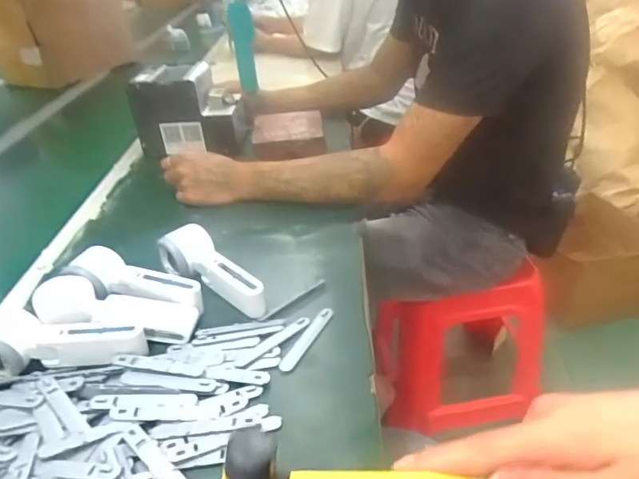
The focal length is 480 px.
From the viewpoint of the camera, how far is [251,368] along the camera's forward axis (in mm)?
469

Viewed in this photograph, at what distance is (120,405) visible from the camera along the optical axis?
0.434 meters

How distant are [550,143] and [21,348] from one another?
76.4 centimetres

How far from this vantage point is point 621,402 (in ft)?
0.885

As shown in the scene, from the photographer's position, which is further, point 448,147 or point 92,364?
point 448,147

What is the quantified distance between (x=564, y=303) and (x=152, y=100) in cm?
123.6

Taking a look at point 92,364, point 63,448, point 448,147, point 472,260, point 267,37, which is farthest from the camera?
point 267,37

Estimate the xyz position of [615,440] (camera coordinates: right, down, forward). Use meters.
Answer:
(0.148, 0.101, 0.242)

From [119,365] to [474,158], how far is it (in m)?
0.550

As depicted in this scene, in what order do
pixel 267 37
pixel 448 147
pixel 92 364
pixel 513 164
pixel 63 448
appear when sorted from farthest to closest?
pixel 267 37
pixel 513 164
pixel 448 147
pixel 92 364
pixel 63 448

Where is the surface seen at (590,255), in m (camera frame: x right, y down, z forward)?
(0.749, 0.043, 1.339)

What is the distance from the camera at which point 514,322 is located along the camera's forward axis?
3.256ft

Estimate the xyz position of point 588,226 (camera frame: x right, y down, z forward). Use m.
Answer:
(0.805, -0.040, 1.453)

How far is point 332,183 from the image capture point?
71.9 cm

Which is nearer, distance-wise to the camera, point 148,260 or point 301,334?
point 301,334

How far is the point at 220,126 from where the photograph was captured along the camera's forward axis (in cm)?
88.5

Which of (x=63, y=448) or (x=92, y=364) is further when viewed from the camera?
(x=92, y=364)

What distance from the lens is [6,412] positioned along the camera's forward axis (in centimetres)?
43.3

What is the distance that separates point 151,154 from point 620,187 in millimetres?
1630

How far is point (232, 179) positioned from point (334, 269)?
0.242 metres

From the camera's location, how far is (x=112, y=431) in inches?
16.15

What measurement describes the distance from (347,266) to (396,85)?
0.672 metres

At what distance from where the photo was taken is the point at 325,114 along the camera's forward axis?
3.748ft
